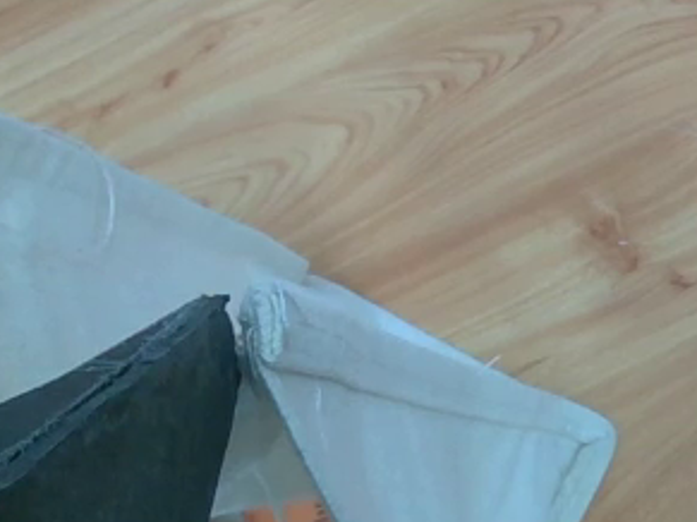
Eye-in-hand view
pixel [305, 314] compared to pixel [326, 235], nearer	Pixel [305, 314]
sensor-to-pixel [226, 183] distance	0.452 m
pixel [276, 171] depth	0.447 m
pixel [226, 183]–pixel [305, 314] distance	0.303 m
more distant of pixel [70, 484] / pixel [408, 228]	Pixel [408, 228]
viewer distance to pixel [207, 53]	0.475 m
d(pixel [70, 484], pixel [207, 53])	0.394 m
